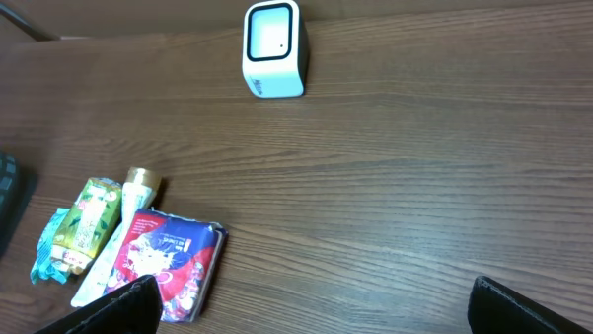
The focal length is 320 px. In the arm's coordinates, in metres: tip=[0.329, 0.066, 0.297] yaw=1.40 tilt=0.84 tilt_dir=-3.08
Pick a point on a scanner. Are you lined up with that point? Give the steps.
Scanner: pixel (273, 49)
Where the gripper would land if lowered straight down: (378, 302)
Gap right in the picture ~ -0.125 m
Gap up in the picture ~ 0.341 m
Picture right, in the arm's axes = (cos(yaw), sin(yaw)) = (cos(1.40), sin(1.40)) = (0.170, 0.985)
Picture up, in the arm's axes = (-sin(yaw), cos(yaw)) = (-0.985, 0.170)
Move = gap right * picture right + gap up * picture up = -0.125 * (0.170, 0.985) + 0.341 * (-0.985, 0.170) = (-0.357, -0.065) m
New position = tip + move = (0.329, 0.066) + (-0.357, -0.065) = (-0.028, 0.001) m
Length of the move = sqrt((-0.357)**2 + (-0.065)**2) = 0.363 m
Lined up (within 0.02 m)? 0.363 >= 0.02, so no
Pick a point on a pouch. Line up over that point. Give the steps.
Pouch: pixel (169, 261)
Where the gripper would land if lowered straight down: (378, 302)
Gap right in the picture ~ -0.249 m
Gap up in the picture ~ 0.044 m
Picture right, in the arm's axes = (cos(yaw), sin(yaw)) = (cos(1.40), sin(1.40)) = (0.170, 0.985)
Picture up, in the arm's axes = (-sin(yaw), cos(yaw)) = (-0.985, 0.170)
Move = gap right * picture right + gap up * picture up = -0.249 * (0.170, 0.985) + 0.044 * (-0.985, 0.170) = (-0.086, -0.238) m
New position = tip + move = (0.329, 0.066) + (-0.086, -0.238) = (0.243, -0.172) m
Length of the move = sqrt((-0.086)**2 + (-0.238)**2) = 0.253 m
Lined up to begin with (within 0.02 m)? 0.253 >= 0.02, so no
